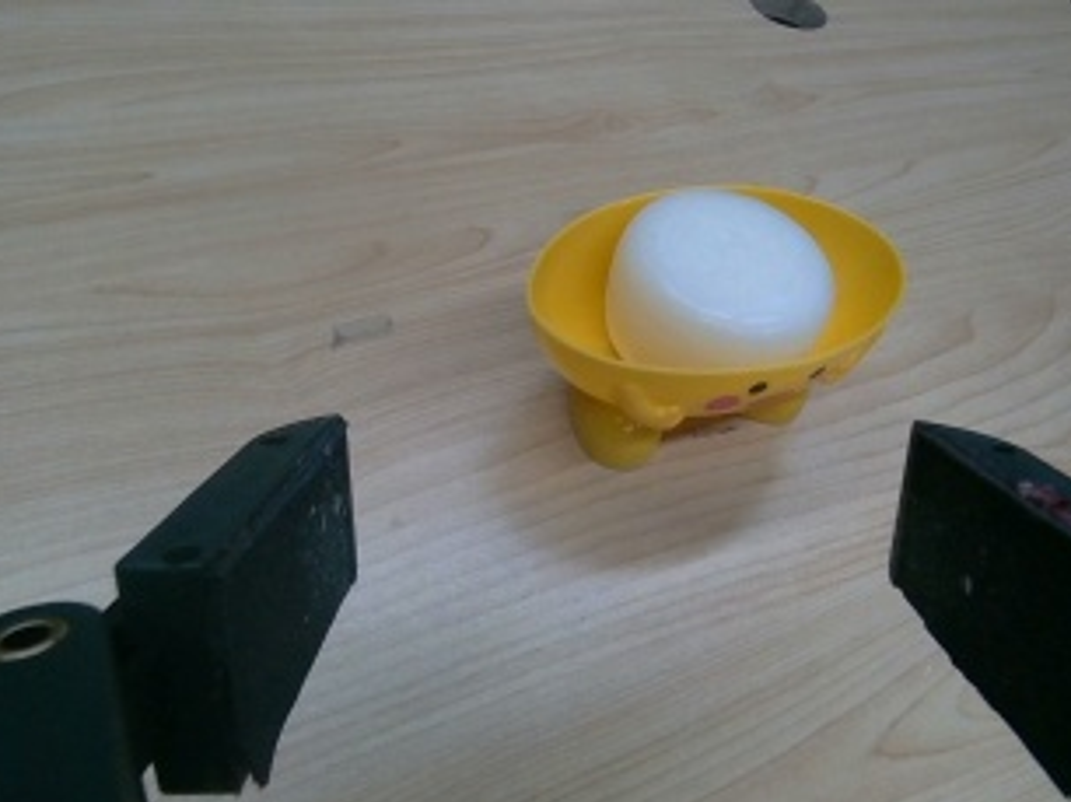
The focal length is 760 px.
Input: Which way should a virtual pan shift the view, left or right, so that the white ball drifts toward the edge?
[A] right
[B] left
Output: [B] left
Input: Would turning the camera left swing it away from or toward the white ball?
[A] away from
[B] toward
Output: [A] away from
